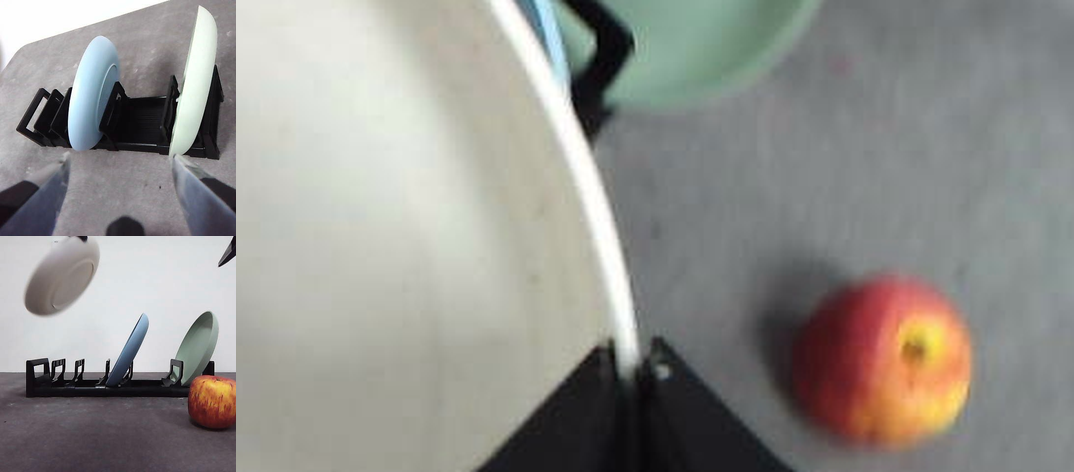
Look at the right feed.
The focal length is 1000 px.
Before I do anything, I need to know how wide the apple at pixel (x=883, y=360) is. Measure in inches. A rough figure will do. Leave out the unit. 3
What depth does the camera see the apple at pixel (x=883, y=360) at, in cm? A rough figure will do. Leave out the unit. 42
